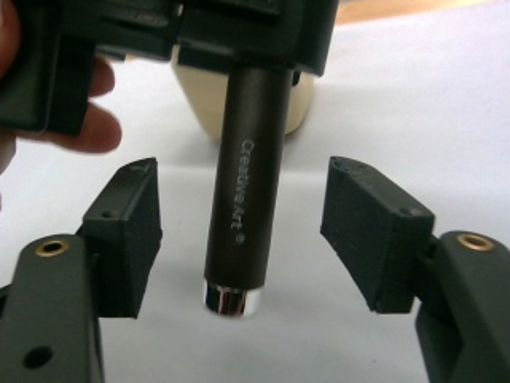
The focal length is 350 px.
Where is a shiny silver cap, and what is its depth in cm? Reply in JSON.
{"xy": [233, 302], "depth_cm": 9.8}
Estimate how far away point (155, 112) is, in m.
0.350
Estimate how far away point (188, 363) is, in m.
0.168
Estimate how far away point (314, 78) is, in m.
0.295
